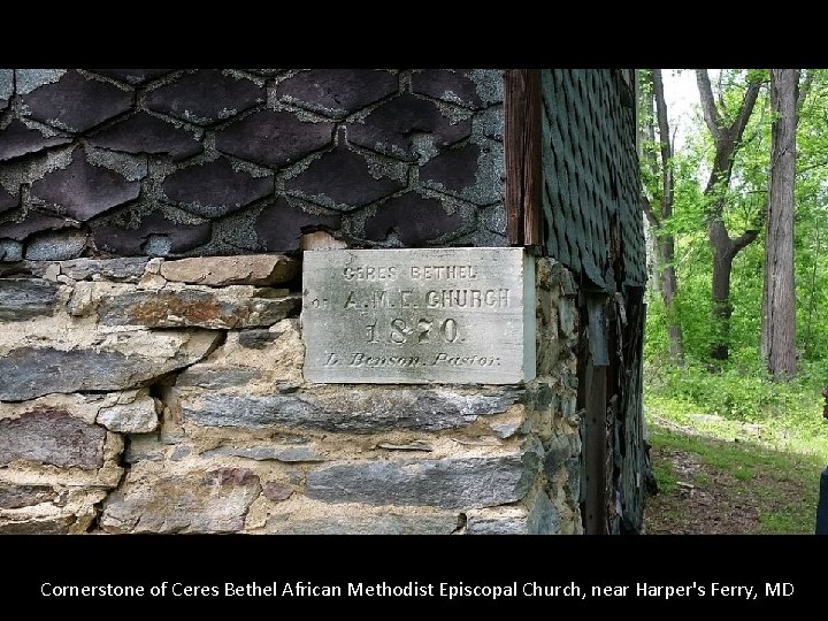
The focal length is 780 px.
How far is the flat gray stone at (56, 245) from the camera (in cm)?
243.4
